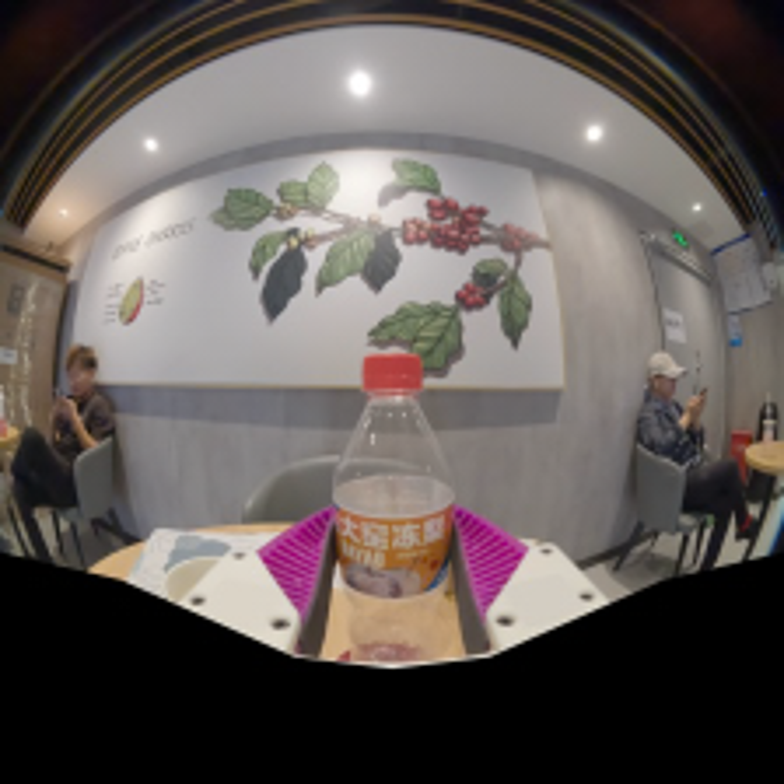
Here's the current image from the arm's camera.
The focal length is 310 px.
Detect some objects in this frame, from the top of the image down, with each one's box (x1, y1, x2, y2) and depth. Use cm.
- coffee plant wall picture: [77, 150, 564, 388]; 117.3 cm
- gray chair: [242, 455, 413, 522]; 94.5 cm
- white bowl: [164, 556, 220, 602]; 16.3 cm

